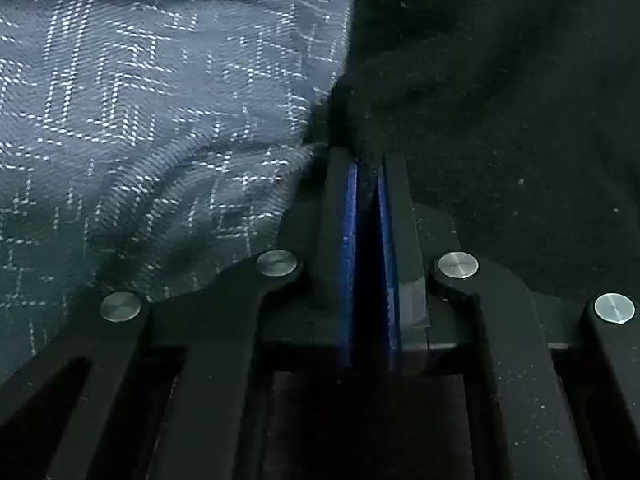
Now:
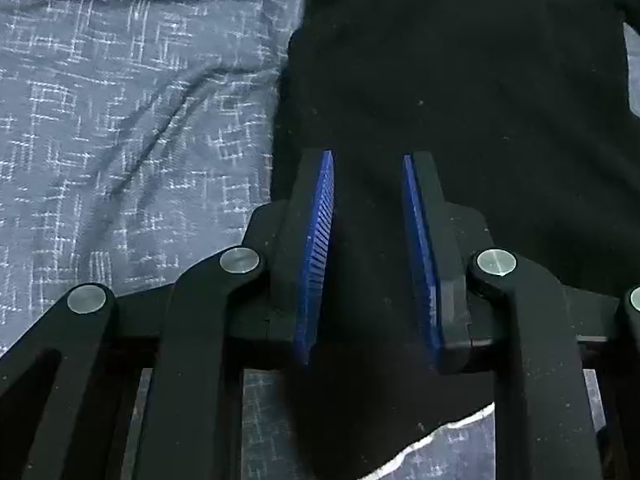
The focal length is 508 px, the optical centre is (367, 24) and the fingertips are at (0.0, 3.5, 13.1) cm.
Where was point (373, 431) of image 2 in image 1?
out of view
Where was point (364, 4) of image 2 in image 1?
[452, 6]
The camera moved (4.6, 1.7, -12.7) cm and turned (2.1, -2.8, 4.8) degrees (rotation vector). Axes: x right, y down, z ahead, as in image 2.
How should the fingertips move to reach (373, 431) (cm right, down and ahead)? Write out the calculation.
In image 1: out of view, so can't triangulate
Estimated depth: about 17.1 cm
Right of the camera: about 0.3 cm
Down from the camera: about 17.9 cm
From the fingertips = (right, down, depth) - fingertips = (0.3, 17.9, 17.1) - (0.0, 3.5, 13.1) = (0.3, 14.4, 4.0) cm
Between the fingers? no
